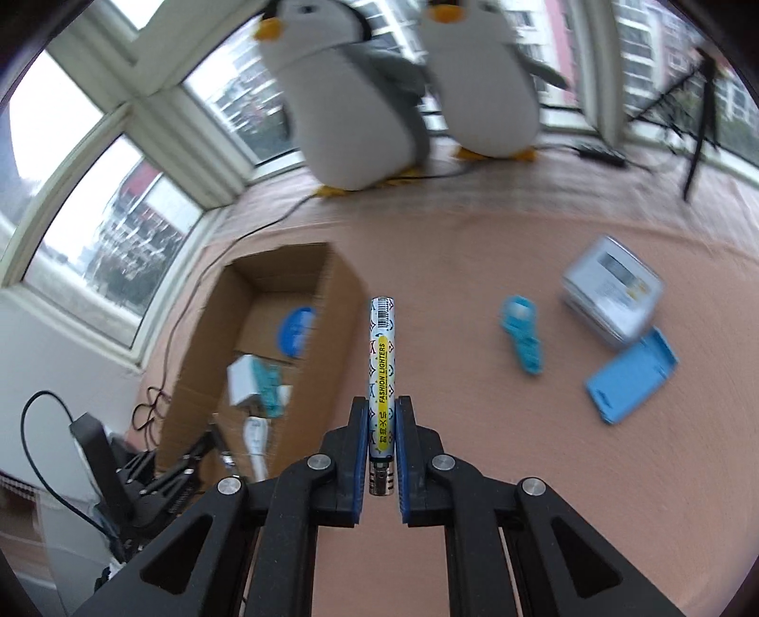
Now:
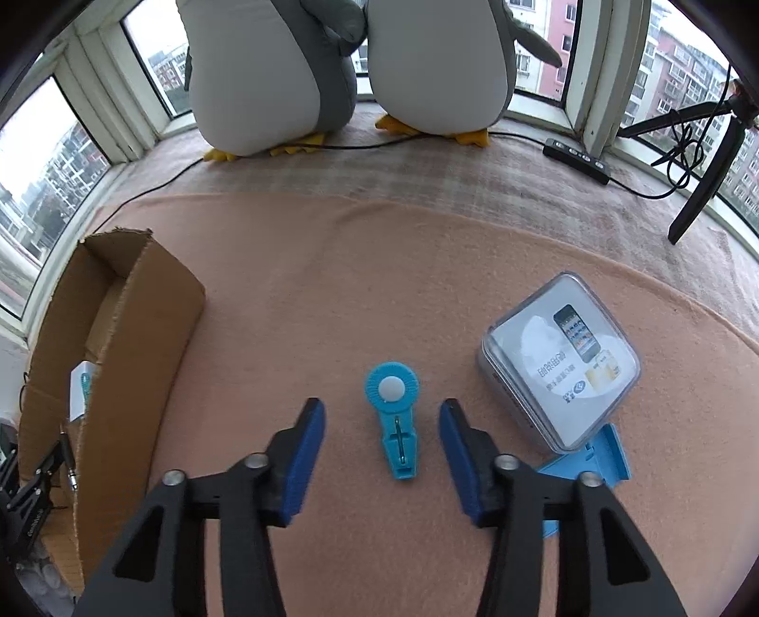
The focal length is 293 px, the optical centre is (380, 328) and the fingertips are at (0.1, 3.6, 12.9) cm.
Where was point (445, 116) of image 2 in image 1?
[502, 140]
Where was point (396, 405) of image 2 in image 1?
[525, 323]
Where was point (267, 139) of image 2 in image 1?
[374, 175]
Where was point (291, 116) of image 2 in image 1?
[389, 154]
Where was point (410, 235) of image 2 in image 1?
[502, 232]
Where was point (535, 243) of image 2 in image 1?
[584, 224]
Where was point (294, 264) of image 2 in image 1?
[427, 260]
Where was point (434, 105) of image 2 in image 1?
[493, 136]
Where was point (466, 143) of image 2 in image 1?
[521, 159]
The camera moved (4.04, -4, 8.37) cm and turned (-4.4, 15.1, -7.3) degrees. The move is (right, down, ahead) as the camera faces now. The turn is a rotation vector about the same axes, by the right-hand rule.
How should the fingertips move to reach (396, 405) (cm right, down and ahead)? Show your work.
Match in image 1: (525, 323)
Lens distortion: small
With the camera's turn undone = (525, 323) rotated by (4.4, -15.1, 7.3) degrees = (439, 314)
Shift in y = 314 − 405 = -91 px
Pixels from centre = 314 − 328 = -14 px
Depth = (focal length × move down − pixels from centre × move ahead) ÷ shift = (293 × (-4) − (-14) × 8.37) ÷ (-91) = (-1172 − (-117.18)) ÷ (-91) = -1054.82 ÷ (-91) = 11.6 cm
Right of the camera = (x − centre x) × depth ÷ focal length = (396 − 380) × 11.6 ÷ 293 = 0.6 cm
Down from the camera = (y − centre y) × depth ÷ focal length = (405 − 328) × 11.6 ÷ 293 = 3.0 cm
From the fingertips = (right, down, depth) − fingertips = (0.6, 3.0, 11.6) − (0.1, 3.6, 12.9) = (0.5, -0.6, -1.3) cm
Between the fingers? yes
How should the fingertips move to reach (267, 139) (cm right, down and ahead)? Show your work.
Match in image 1: (374, 175)
Lens distortion: too large to triangulate
Depth by eye ≈ 21.9 cm
Right of the camera ≈ -10.7 cm
Down from the camera ≈ -17.8 cm
From the fingertips = (right, down, depth) − fingertips = (-10.7, -17.8, 21.9) − (0.1, 3.6, 12.9) = (-10.8, -21.4, 9.0) cm
Between the fingers? no
